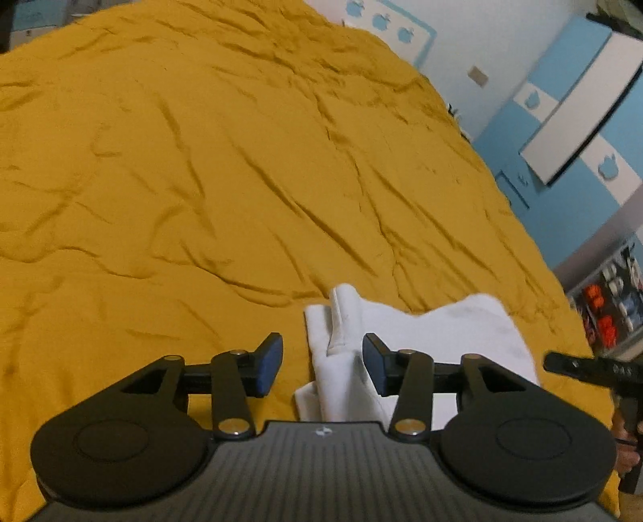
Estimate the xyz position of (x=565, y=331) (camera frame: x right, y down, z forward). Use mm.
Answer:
(490, 131, 448)

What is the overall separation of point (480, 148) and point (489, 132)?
0.151 m

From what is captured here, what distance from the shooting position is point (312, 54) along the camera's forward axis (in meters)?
0.913

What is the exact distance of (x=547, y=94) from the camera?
130.1 centimetres

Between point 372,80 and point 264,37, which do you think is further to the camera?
point 372,80

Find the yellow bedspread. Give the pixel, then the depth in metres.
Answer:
(200, 180), 0.267 metres

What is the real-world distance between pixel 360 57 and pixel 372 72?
98mm

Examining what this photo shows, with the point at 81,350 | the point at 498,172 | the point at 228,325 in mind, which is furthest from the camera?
the point at 498,172

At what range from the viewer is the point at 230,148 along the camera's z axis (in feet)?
1.062

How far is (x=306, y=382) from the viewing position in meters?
0.181

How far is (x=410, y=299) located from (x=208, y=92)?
0.433 metres

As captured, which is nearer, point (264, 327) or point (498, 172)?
point (264, 327)

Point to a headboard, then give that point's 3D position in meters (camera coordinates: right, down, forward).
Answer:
[385,24], at (0.360, -1.411, 1.283)

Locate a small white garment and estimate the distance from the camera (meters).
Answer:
(434,333), 0.224 meters

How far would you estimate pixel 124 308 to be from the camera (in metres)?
0.159

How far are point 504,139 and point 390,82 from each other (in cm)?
117.5

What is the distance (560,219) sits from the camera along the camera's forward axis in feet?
4.053

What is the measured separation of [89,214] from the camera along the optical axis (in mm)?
184

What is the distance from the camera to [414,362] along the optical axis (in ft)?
0.305

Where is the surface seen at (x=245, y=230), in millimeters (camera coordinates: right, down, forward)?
(-68, -32, 253)
